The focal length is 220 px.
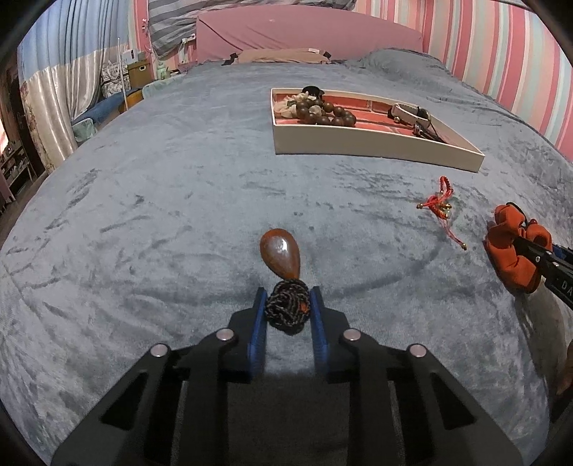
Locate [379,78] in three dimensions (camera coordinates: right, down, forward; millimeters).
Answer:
(492, -836, 882)

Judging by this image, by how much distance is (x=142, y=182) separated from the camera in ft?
0.660

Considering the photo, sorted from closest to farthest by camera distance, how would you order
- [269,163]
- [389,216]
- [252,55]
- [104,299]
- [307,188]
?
[104,299]
[389,216]
[307,188]
[269,163]
[252,55]

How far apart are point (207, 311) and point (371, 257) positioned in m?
0.110

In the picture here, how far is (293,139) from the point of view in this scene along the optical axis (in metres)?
0.217

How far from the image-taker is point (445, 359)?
0.090 m

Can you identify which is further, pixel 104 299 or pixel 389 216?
pixel 389 216

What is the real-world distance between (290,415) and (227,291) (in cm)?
7.9

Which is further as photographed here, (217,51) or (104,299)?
(217,51)

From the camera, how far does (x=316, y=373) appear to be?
9.5 centimetres

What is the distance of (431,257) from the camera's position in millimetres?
139

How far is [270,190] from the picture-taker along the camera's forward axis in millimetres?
187

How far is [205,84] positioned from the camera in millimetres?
604

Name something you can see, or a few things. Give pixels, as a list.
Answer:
- coiled cord (287, 307)

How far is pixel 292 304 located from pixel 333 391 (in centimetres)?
5.2

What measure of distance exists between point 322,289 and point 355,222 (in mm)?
63

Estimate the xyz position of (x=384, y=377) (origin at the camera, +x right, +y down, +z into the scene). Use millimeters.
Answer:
(30, 44, 54)

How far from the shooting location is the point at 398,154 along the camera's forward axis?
0.231m
